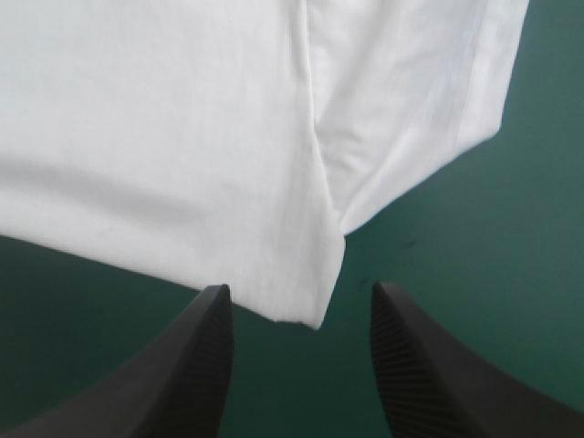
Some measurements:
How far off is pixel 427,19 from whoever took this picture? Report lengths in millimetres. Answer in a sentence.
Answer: By my estimate, pixel 427,19 is 202 mm from the camera.
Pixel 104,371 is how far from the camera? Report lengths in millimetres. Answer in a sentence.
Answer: The estimated depth of pixel 104,371 from the camera is 268 mm.
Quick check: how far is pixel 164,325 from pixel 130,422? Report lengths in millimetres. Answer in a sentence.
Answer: Between pixel 164,325 and pixel 130,422, the distance is 209 mm.
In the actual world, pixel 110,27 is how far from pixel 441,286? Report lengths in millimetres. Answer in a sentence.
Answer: Pixel 110,27 and pixel 441,286 are 220 mm apart.
